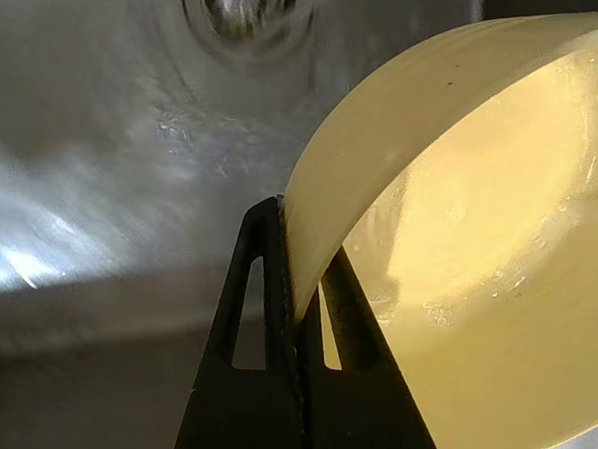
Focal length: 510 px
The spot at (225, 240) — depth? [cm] 44
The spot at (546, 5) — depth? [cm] 47
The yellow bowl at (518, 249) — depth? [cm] 18
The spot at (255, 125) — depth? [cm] 45
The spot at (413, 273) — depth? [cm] 18
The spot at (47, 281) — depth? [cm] 37
